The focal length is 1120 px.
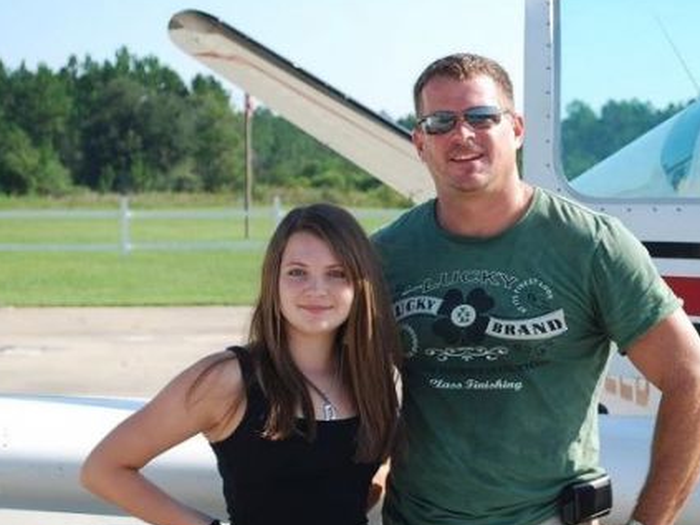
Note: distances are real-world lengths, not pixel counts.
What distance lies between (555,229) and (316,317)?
457mm

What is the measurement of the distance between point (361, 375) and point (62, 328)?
1107cm

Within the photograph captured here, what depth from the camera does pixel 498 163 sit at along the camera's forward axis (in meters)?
2.01

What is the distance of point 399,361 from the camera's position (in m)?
2.07

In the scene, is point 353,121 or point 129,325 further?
point 129,325

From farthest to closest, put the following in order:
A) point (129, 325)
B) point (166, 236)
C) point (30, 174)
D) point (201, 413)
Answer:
point (30, 174) → point (166, 236) → point (129, 325) → point (201, 413)

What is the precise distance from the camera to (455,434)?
2044 mm

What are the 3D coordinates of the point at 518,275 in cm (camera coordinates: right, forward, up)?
(30, 200, -2)

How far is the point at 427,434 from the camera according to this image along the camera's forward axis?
2.08 m

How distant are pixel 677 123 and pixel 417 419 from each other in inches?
73.9

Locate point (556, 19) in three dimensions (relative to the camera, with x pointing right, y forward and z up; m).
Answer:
(0.63, 3.38, 0.74)

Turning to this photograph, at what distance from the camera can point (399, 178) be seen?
4787mm

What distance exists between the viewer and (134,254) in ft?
76.5

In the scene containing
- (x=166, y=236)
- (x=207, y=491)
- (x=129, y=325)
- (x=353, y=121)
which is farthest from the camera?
(x=166, y=236)

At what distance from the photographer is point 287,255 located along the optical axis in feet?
6.66

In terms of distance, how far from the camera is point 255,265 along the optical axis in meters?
21.6

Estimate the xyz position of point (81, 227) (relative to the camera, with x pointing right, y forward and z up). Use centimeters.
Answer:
(-833, 3534, 107)

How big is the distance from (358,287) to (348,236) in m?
0.09

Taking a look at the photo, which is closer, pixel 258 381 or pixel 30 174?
pixel 258 381

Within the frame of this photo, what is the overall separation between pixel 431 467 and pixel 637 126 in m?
1.93

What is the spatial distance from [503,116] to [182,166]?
7857 cm

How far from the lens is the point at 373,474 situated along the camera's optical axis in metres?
2.05

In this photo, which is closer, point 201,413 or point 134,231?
point 201,413
